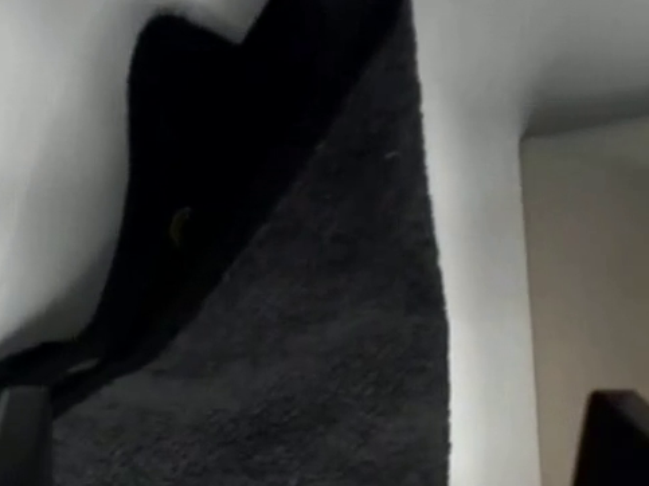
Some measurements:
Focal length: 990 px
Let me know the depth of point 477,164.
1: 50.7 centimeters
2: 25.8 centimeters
2
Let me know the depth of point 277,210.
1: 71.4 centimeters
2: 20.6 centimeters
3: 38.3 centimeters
2
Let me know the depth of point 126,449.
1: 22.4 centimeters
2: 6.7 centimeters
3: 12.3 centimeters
1
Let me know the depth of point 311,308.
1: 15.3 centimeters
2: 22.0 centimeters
2
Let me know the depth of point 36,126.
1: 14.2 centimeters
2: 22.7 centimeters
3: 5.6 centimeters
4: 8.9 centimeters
2
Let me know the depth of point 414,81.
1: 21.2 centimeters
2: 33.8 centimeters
1
